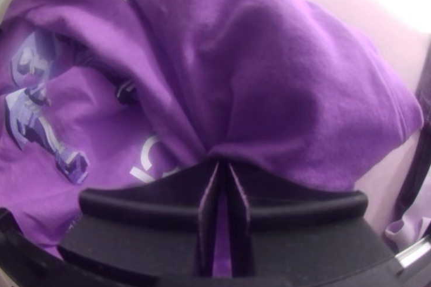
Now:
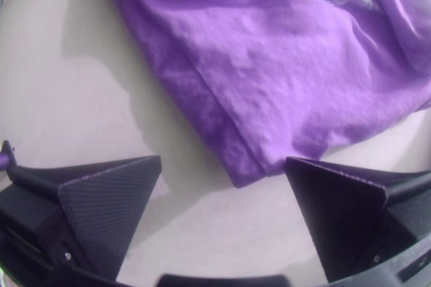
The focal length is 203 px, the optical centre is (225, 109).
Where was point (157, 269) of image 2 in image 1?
out of view
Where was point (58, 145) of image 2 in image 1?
out of view
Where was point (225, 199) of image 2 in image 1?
out of view
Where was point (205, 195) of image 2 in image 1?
out of view
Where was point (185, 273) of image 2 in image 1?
out of view
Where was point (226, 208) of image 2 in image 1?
out of view
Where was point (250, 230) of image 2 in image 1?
out of view
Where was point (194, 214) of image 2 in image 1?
out of view
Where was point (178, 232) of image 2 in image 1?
out of view
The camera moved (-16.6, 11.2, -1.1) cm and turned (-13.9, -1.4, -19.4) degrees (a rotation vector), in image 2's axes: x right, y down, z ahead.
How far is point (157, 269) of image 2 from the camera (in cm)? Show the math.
Same point in image 1: out of view, so can't triangulate
Estimated depth ≈ 14.8 cm
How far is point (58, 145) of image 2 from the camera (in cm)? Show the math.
Same point in image 1: out of view, so can't triangulate
Estimated depth ≈ 14.9 cm
